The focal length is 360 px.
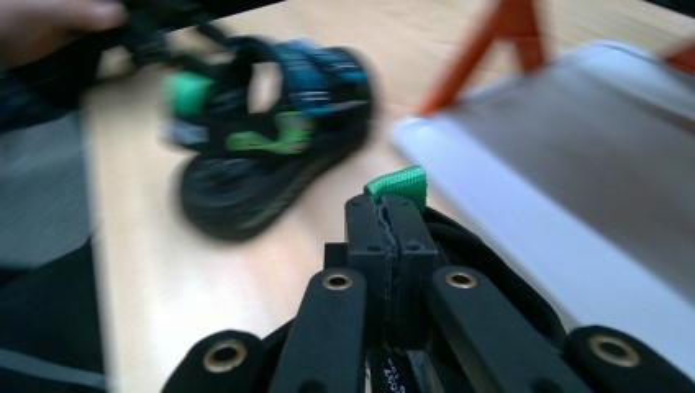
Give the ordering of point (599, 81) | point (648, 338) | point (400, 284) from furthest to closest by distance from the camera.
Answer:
point (599, 81) → point (648, 338) → point (400, 284)

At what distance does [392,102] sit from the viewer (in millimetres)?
312

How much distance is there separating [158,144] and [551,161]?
0.990 feet

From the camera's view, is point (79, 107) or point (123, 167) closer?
point (123, 167)

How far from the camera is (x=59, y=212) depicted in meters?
1.134

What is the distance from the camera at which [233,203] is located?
0.211 m

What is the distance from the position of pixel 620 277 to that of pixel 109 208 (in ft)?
1.057

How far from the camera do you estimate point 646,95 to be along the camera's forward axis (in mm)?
286

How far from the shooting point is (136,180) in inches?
10.52

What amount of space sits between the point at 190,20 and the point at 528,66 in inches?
12.67

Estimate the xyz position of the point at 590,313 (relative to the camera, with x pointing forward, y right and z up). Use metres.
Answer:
(0.176, 0.122, -0.059)

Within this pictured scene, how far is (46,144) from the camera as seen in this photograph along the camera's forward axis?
1369mm

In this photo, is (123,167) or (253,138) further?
(123,167)

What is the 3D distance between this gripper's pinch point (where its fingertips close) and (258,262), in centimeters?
12.7

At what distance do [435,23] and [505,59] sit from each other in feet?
0.356

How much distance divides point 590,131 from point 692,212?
3.17 inches

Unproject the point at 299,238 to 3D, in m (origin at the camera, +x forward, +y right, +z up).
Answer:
(0.227, -0.030, -0.027)

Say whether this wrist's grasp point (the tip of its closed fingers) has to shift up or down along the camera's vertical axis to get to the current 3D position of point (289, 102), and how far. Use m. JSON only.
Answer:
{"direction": "up", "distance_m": 0.062}

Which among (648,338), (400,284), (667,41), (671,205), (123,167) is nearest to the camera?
(400,284)

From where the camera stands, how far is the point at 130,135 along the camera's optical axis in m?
0.303

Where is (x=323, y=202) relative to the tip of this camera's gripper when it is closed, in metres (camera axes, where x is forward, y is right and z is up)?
(0.132, -0.025, 0.002)

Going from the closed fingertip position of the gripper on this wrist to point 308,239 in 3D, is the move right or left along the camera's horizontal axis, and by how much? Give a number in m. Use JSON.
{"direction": "left", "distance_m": 0.033}

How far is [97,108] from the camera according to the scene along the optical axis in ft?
1.083

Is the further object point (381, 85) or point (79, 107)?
point (79, 107)

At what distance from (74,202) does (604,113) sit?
1.407 metres

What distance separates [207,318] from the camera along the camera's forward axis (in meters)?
0.196

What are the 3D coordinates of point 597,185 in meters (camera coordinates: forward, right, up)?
(0.230, 0.163, 0.007)
